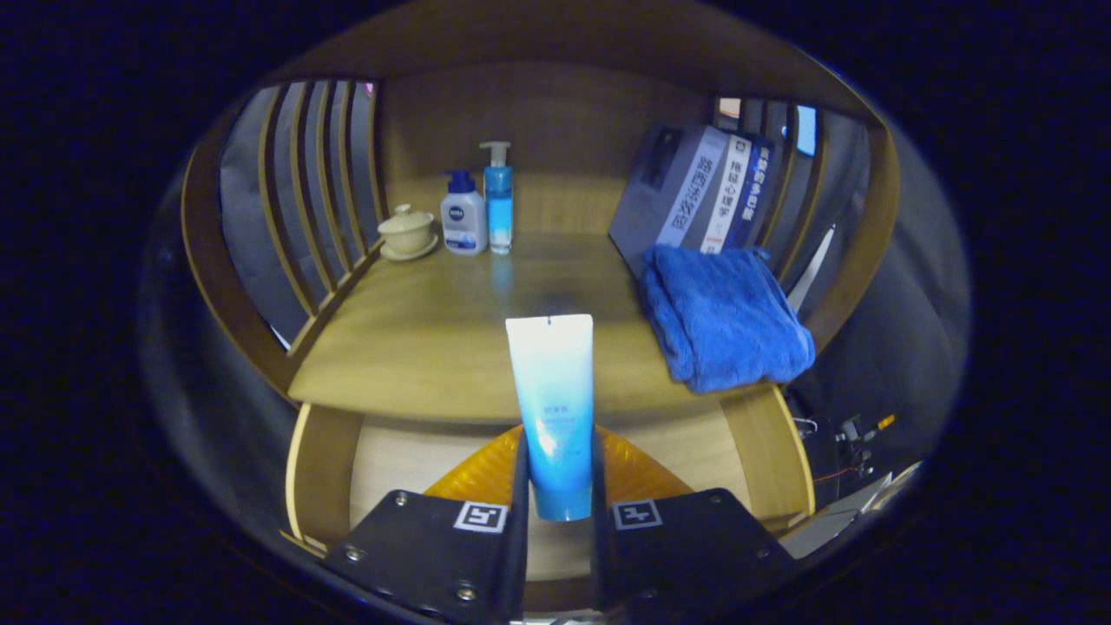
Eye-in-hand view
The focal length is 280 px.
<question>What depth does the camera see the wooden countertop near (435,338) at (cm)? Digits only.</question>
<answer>25.1</answer>
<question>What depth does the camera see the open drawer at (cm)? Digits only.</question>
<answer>25.5</answer>
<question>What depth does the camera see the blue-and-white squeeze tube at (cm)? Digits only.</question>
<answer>10.8</answer>
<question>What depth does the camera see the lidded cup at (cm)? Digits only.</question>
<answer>31.7</answer>
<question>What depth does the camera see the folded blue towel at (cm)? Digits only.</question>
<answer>22.1</answer>
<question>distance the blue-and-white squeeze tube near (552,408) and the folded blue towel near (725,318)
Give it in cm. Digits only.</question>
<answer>19.1</answer>
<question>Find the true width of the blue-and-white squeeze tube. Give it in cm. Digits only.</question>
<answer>3.0</answer>
